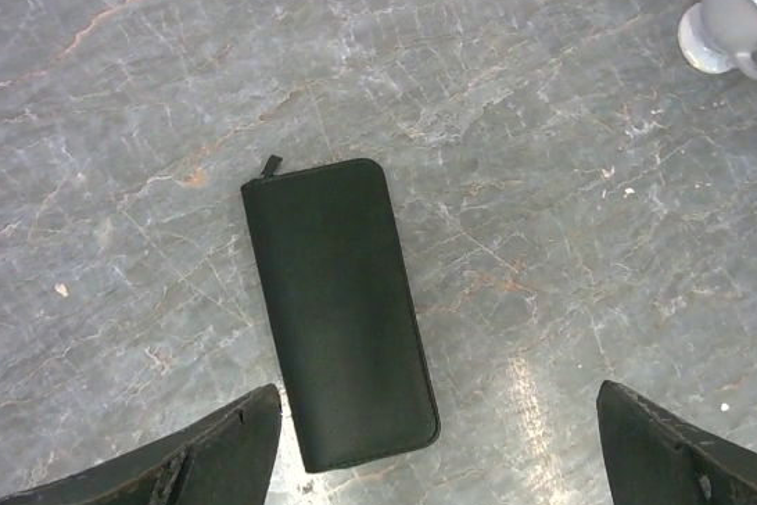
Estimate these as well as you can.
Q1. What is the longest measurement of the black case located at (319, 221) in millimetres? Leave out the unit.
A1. 220

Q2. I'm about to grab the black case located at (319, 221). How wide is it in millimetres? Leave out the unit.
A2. 104

